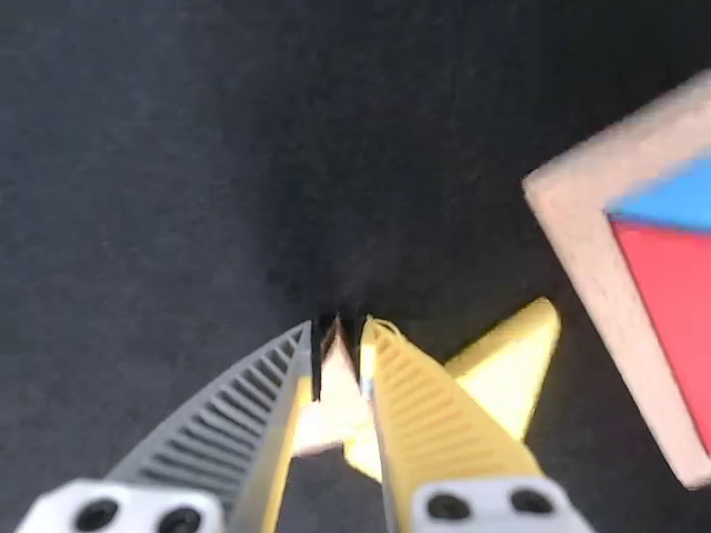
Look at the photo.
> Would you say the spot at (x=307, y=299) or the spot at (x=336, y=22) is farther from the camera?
the spot at (x=307, y=299)
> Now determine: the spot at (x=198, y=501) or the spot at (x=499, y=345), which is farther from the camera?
the spot at (x=499, y=345)
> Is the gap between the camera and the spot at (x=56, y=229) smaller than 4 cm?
no
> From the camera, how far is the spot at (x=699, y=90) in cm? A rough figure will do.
approximately 9 cm
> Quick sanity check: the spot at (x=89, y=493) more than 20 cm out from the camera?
no
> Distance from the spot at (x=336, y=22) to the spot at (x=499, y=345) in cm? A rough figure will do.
approximately 8 cm
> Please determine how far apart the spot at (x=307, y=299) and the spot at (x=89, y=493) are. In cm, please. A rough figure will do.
approximately 5 cm
